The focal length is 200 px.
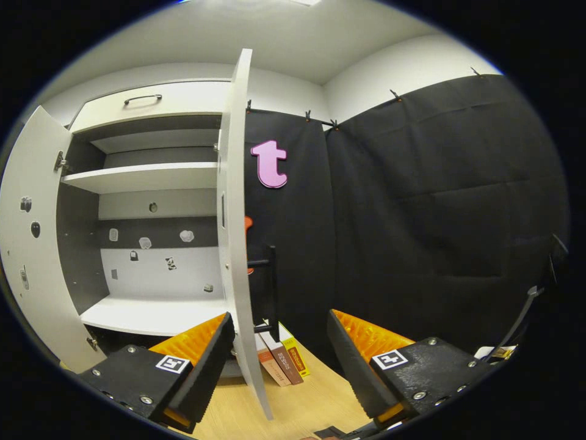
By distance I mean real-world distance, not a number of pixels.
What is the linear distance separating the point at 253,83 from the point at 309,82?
91.0 cm

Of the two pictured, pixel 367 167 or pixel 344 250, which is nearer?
pixel 367 167

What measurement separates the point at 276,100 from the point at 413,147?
5.801 ft

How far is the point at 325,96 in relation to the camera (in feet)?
7.268

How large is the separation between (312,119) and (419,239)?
1141mm

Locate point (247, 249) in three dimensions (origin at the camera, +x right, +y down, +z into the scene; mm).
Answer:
(-230, 171, 963)

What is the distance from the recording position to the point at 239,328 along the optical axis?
0.541 ft

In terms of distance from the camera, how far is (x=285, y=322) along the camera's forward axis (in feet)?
3.290

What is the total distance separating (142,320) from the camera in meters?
0.362

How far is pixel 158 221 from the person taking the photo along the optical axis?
0.579 m

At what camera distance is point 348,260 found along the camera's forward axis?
112.9 cm

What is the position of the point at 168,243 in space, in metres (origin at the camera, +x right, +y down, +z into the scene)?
(-0.444, 0.094, 0.595)

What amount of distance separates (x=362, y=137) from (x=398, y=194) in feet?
1.587

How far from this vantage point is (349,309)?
1.063 metres

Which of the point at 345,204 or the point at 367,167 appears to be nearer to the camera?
the point at 367,167

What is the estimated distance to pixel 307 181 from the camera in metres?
1.161

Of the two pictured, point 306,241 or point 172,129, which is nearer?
point 172,129

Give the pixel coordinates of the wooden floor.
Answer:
(307, 403)
